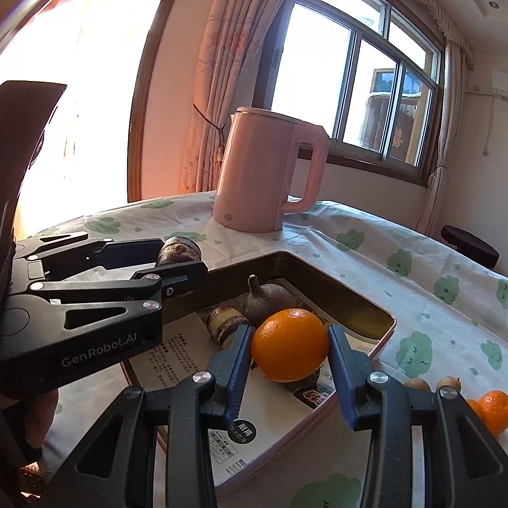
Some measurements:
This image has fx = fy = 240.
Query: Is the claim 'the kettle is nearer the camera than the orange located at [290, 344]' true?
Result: no
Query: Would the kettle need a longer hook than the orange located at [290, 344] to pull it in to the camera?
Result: yes
